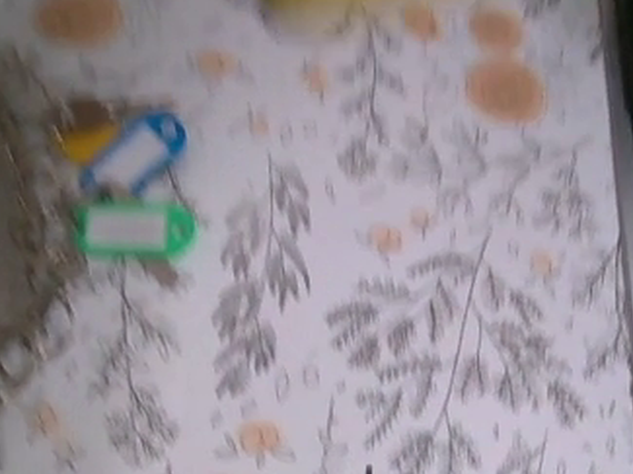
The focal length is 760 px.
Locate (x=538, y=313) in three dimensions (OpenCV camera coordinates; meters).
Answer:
(0.091, 0.031, 0.305)

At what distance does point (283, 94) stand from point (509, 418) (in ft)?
0.573

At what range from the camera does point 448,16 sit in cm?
39.1

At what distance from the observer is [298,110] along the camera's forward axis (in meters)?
0.349

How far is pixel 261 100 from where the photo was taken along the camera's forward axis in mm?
349

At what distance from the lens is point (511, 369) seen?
290mm

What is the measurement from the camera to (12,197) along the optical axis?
1.014 ft

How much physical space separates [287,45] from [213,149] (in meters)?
0.071

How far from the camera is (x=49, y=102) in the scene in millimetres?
336

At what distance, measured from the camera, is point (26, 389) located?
10.56 inches

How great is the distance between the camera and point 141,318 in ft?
0.941

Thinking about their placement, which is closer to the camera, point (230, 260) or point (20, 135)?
point (230, 260)

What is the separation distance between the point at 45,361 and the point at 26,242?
51 millimetres

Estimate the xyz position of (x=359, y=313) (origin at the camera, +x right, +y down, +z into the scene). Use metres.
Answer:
(0.017, 0.030, 0.297)

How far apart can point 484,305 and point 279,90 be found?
135 mm

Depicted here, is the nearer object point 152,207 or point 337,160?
point 152,207

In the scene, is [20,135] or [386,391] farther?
[20,135]

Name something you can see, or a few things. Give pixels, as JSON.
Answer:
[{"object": "keyring", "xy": [41, 316]}]
